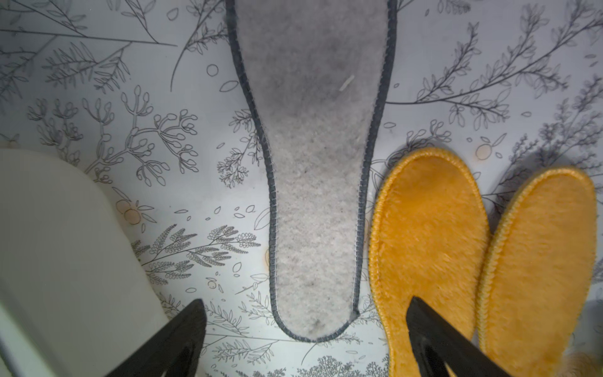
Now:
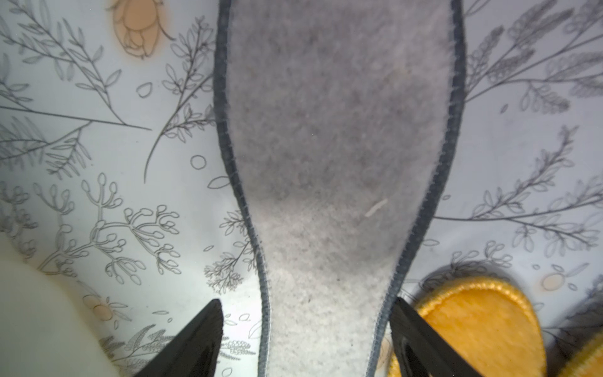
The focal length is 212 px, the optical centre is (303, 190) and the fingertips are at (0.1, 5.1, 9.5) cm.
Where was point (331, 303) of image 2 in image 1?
[322, 172]
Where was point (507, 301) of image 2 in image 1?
[450, 165]
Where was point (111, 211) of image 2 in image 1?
[144, 119]
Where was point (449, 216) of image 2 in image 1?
[400, 101]
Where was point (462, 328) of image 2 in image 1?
[418, 190]
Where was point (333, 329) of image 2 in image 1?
[326, 198]
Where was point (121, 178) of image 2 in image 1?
[152, 89]
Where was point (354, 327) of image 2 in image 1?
[342, 196]
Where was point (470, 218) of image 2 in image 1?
[416, 101]
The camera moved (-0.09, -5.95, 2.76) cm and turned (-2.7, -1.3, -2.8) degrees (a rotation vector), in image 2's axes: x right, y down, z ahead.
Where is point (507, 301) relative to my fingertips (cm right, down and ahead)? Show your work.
Match in image 1: (450, 165)
Lens distortion: small
With the camera's turn undone = (450, 165) rotated by (2.7, 1.3, 2.8) degrees = (459, 162)
Shift in y = 162 - 301 = -139 px
Pixels from centre = 162 - 190 = -28 px
Depth = (focal length * move down - pixels from centre * move ahead) / shift = (212 * (-5.95) - (-28) * 2.76) / (-139) = (-1261.4 - (-77.28)) / (-139) = -1184.12 / (-139) = 8.5 cm
Right of the camera ≈ 8.2 cm
Down from the camera ≈ 4.2 cm
From the fingertips = (right, down, depth) - fingertips = (8.2, 4.2, 8.5) - (0.1, 5.1, 9.5) = (8.1, -0.9, -1.0) cm
Would closing now pinch that exact spot? no
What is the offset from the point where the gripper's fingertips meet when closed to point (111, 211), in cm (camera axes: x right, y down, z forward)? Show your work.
Match in image 1: (144, 119)
Lens distortion: small
With the camera's turn undone = (144, 119) rotated by (2.7, 1.3, 2.8) degrees = (153, 101)
Shift in y = 101 - 211 = -110 px
Pixels from centre = 101 - 190 = -89 px
Depth = (focal length * move down - pixels from centre * move ahead) / shift = (212 * (-5.95) - (-89) * 2.76) / (-110) = (-1261.4 - (-245.64)) / (-110) = -1015.76 / (-110) = 9.2 cm
Right of the camera = (x - centre x) * depth / focal length = (111 - 303) * 9.2 / 212 = -8.3 cm
Down from the camera = (y - centre y) * depth / focal length = (211 - 190) * 9.2 / 212 = 0.9 cm
From the fingertips = (right, down, depth) - fingertips = (-8.3, 0.9, 9.2) - (0.1, 5.1, 9.5) = (-8.4, -4.2, -0.3) cm
Would closing now pinch that exact spot? no
